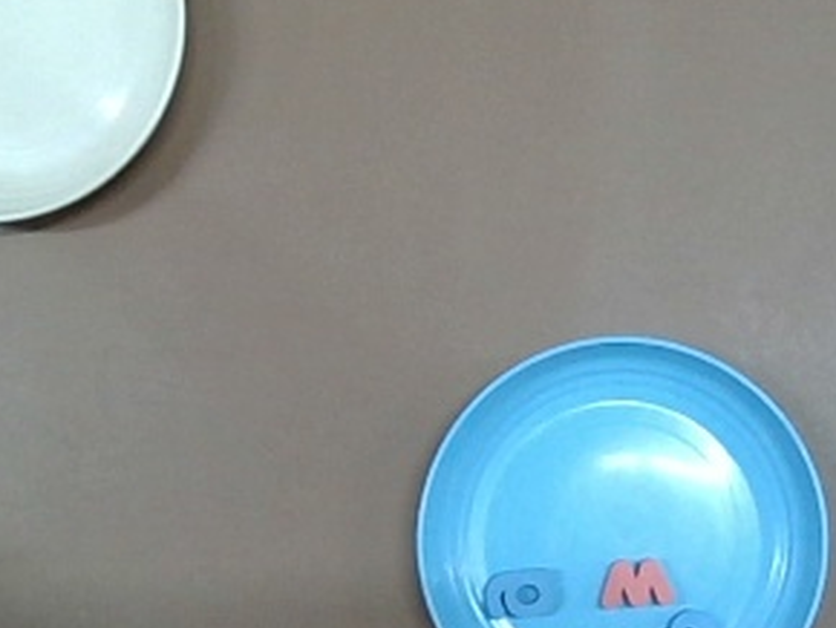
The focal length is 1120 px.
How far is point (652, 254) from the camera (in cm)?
56.5
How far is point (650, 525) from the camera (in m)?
0.558
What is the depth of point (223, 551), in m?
0.571
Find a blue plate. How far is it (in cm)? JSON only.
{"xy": [624, 508], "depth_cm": 55.9}
